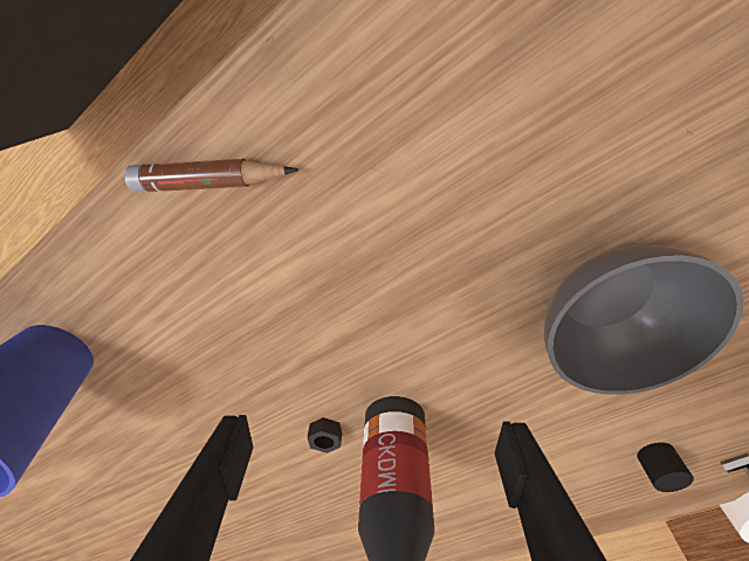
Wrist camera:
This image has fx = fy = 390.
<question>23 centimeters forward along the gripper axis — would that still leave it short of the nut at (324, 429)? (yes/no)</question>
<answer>no</answer>
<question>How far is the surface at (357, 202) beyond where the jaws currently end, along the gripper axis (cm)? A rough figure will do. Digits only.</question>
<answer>13</answer>
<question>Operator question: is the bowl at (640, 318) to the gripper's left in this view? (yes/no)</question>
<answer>no</answer>
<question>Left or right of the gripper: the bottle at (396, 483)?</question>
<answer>right</answer>
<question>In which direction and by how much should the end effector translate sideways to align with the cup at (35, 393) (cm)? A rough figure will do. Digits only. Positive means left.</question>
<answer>21</answer>
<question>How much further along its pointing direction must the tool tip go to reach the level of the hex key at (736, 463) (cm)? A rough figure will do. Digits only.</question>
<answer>13</answer>
